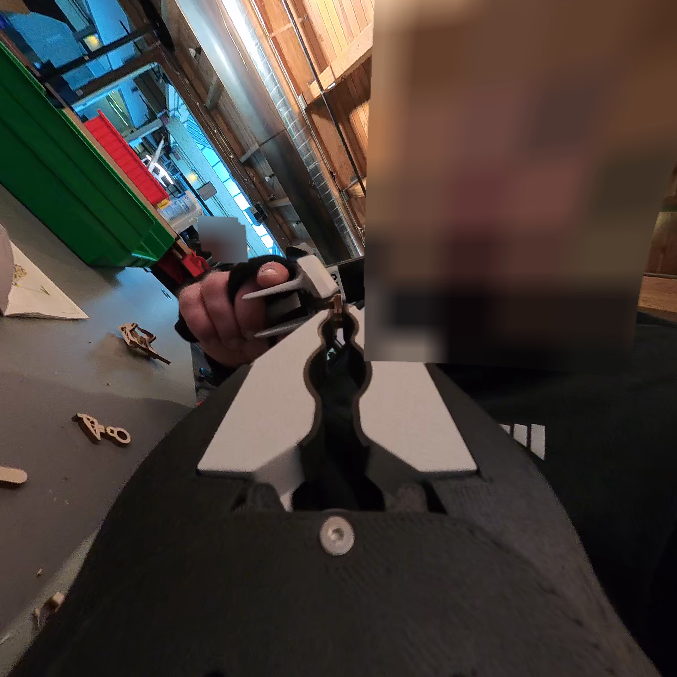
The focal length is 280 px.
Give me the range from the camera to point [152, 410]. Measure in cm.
roughly 25.3 centimeters

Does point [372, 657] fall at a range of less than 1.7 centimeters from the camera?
no

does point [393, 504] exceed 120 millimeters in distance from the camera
no

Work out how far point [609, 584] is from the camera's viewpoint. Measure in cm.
roughly 16.6 centimeters

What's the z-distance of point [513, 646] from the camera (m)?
roughly 0.038 meters

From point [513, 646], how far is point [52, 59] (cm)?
roughly 713.0 centimeters

